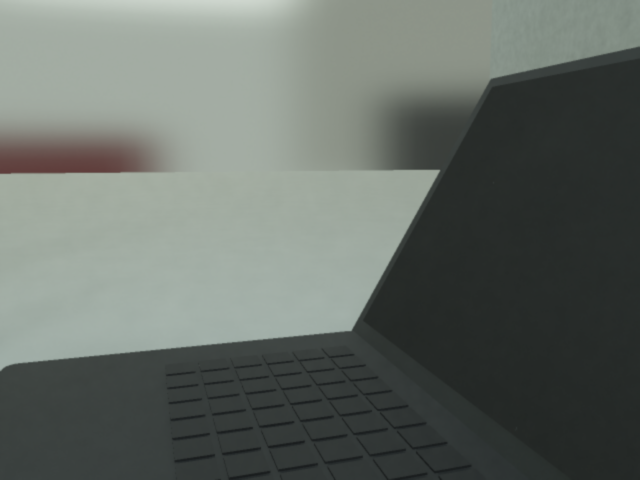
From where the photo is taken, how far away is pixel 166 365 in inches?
13.20

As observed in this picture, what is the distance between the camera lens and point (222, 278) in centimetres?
62.9

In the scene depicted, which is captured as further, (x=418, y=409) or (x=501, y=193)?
(x=501, y=193)

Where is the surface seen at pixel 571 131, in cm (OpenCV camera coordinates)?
(12.9, -5.6, 29.9)

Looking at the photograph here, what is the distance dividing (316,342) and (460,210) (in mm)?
124

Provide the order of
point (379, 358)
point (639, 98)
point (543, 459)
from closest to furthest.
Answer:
point (543, 459)
point (639, 98)
point (379, 358)

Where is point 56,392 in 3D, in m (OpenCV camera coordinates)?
(-0.136, 0.079, 0.301)

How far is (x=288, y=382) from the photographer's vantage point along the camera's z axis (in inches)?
12.18

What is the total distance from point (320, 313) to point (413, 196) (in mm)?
1340

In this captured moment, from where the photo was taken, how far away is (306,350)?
359 millimetres

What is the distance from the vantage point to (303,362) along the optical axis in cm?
33.9

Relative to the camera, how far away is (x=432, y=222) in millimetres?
379

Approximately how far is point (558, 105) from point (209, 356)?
0.813ft

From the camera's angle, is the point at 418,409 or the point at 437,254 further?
the point at 437,254

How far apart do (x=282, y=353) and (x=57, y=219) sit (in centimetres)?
100.9

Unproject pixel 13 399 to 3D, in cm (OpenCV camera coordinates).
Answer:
(-15.4, 8.0, 29.2)

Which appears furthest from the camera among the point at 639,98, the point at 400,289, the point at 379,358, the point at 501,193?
the point at 400,289

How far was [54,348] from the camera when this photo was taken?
0.41 m

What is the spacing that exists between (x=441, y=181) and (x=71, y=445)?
0.27 meters

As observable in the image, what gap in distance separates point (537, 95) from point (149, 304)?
0.36 metres

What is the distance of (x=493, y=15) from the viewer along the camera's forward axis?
4.33 meters

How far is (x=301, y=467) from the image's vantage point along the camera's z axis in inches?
8.94

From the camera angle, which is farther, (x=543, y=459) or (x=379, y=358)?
(x=379, y=358)
